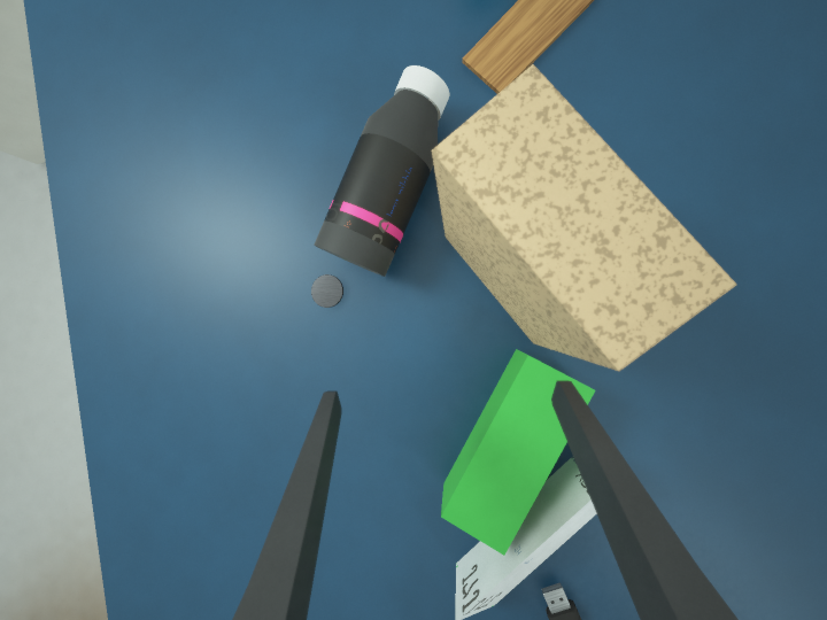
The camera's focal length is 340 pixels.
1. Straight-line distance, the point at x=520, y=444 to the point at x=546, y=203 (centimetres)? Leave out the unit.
13
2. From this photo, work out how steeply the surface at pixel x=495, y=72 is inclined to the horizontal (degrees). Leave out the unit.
0
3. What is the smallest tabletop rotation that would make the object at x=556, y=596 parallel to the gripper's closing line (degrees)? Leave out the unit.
69
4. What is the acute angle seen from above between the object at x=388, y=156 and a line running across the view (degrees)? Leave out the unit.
66
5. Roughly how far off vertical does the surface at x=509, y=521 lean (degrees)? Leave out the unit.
90
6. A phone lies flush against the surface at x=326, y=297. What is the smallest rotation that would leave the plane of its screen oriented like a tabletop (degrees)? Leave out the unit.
0
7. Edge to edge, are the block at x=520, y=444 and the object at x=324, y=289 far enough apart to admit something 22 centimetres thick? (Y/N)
N
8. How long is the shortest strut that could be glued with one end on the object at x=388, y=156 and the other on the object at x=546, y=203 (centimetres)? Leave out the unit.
2
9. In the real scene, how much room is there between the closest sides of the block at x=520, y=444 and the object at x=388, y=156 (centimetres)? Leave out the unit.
9
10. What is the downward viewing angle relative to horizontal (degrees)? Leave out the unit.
82
